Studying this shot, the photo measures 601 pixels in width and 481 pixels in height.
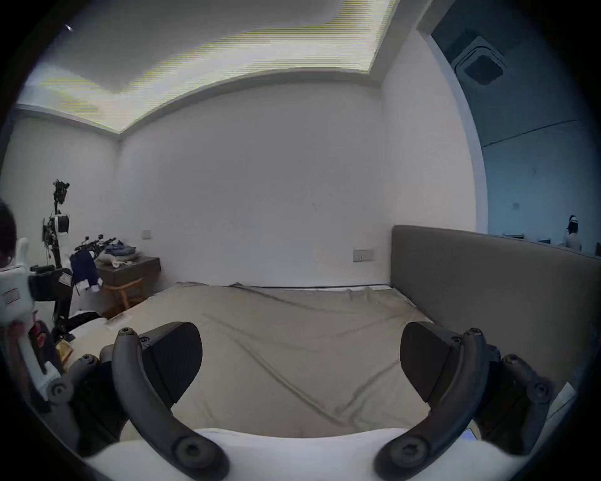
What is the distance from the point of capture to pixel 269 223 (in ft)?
4.595

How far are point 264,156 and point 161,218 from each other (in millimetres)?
1208

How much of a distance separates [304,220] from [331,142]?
68.7cm

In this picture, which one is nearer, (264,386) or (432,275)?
(264,386)

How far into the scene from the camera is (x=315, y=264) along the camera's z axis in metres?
1.425

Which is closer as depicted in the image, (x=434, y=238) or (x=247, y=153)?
(x=434, y=238)

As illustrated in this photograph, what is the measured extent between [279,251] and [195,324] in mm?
832

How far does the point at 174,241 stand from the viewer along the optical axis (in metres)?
1.468

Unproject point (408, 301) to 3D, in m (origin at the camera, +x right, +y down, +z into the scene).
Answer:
(0.725, 0.405, 1.017)

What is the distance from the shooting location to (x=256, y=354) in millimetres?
654

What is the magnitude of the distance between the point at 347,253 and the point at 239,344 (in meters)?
1.033

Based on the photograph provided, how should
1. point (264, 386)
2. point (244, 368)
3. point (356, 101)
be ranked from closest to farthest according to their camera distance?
point (264, 386) → point (244, 368) → point (356, 101)

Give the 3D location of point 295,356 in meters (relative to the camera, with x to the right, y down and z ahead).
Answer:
(-0.021, 0.481, 0.641)

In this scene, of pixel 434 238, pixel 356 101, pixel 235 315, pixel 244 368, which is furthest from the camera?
pixel 356 101

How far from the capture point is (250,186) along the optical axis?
1.370 meters

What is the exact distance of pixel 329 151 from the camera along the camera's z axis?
130.1cm

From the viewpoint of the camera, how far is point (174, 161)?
1.366 metres

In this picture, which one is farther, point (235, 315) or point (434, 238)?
point (235, 315)

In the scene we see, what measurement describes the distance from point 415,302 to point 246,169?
5.208ft

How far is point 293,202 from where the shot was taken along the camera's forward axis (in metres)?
1.369

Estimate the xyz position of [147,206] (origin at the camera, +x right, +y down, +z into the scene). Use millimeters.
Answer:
(-1648, -371, 1435)

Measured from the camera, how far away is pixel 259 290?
1388mm

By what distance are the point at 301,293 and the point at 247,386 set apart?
2.833ft
